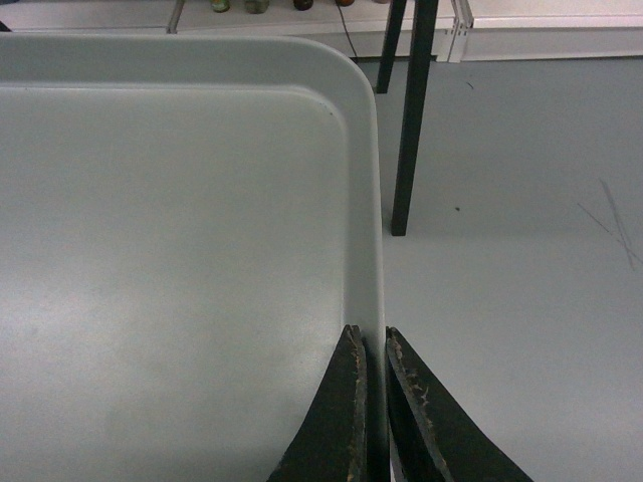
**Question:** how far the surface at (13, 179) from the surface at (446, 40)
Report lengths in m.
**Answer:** around 1.494 m

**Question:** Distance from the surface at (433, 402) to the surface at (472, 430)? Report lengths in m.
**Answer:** around 0.009 m

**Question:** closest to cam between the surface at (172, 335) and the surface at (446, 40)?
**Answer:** the surface at (172, 335)

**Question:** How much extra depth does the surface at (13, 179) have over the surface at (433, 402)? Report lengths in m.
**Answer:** around 0.059 m

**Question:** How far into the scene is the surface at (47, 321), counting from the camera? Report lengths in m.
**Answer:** around 0.107 m

